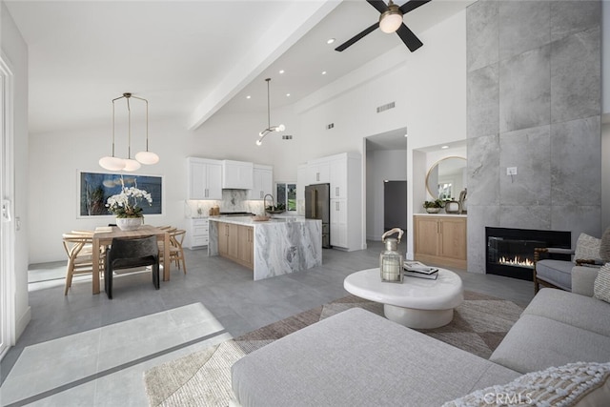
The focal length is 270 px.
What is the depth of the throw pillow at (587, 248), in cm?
272.9
